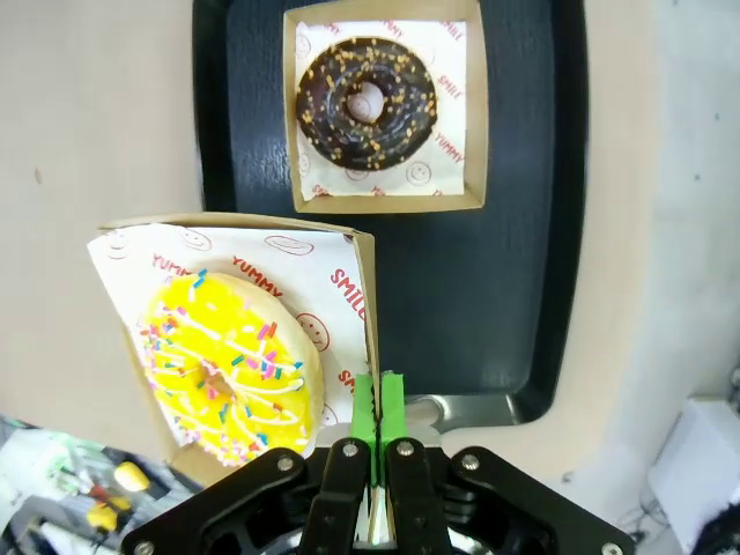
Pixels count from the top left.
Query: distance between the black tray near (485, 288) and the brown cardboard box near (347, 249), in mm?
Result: roughly 219 mm
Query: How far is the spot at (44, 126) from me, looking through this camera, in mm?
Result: roughly 307 mm
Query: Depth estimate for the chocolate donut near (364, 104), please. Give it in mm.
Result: roughly 254 mm
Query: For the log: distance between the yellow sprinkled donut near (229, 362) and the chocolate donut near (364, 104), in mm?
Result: roughly 186 mm
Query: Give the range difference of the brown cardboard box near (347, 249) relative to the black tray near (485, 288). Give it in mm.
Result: roughly -194 mm
